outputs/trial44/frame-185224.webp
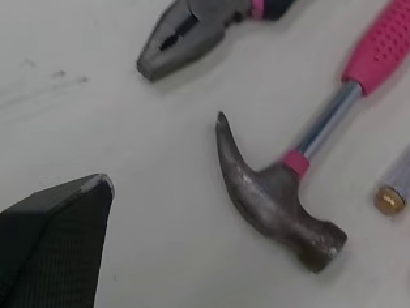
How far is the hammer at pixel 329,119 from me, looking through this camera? 21.7 cm
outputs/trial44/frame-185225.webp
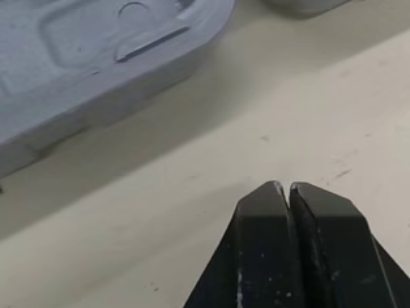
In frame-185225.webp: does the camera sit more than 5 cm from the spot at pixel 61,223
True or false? true
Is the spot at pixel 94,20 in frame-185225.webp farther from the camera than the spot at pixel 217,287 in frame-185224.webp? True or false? false
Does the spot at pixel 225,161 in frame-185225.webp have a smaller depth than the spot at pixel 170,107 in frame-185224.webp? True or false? true
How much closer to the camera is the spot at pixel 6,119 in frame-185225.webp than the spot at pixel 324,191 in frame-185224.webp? 12.3 cm
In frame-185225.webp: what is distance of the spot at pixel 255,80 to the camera 12.4 cm
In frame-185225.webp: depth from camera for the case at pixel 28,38 11.5 cm
